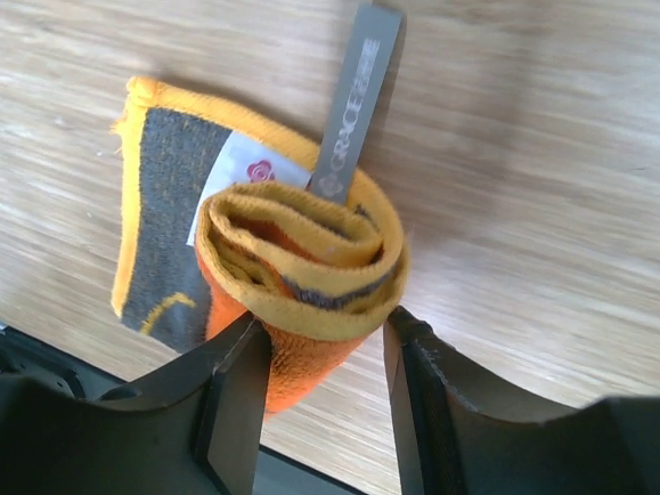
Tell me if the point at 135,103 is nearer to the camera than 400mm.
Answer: Yes
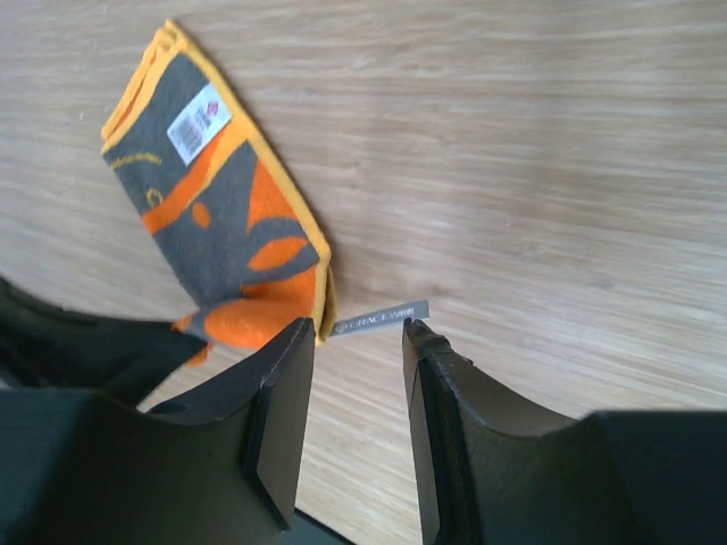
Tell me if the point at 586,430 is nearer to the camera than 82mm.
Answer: Yes
